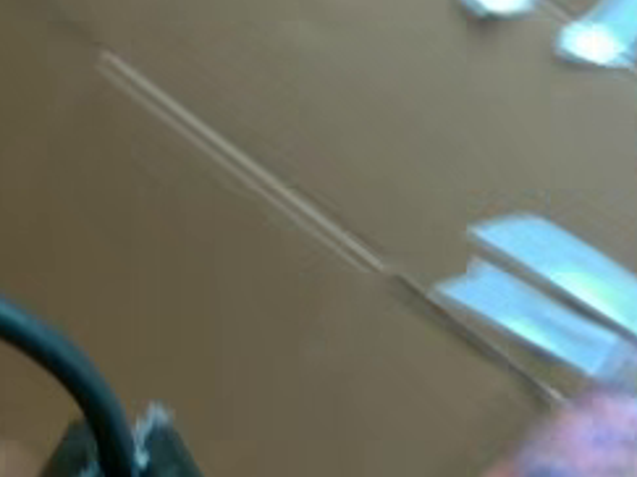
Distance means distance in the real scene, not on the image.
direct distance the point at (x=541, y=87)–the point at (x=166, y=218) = 39.2 cm
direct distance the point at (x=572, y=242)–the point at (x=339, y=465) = 33.5 cm
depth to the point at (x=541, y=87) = 86.9 cm
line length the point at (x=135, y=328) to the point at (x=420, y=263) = 31.0 cm
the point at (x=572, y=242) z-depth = 90.8 cm
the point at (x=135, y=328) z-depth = 93.1 cm
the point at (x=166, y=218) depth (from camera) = 90.0 cm
